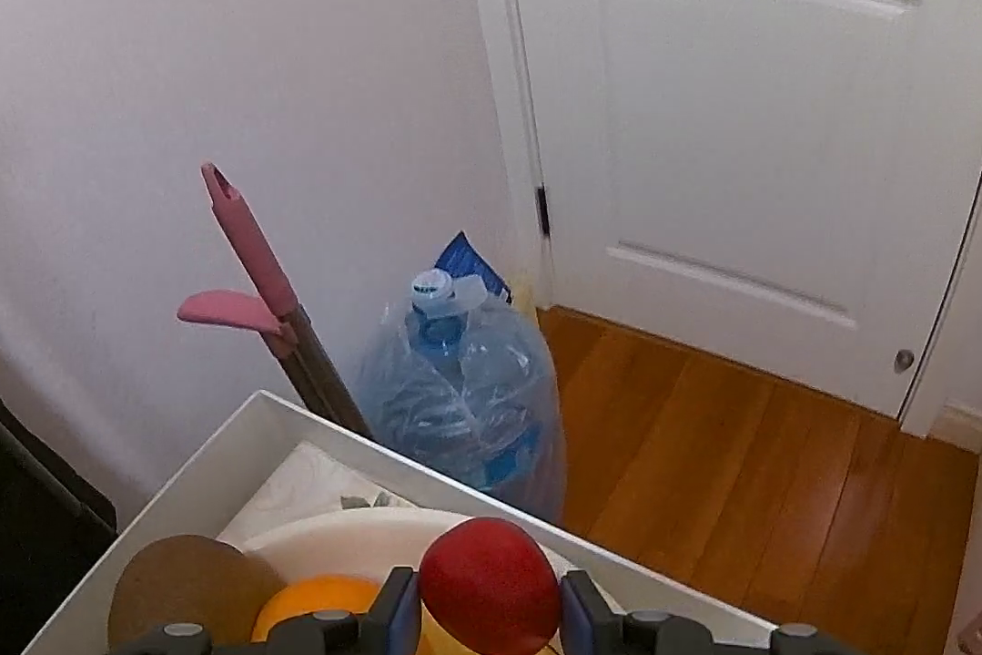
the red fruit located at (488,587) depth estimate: 5 inches
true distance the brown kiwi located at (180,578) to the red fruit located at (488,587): 4 inches
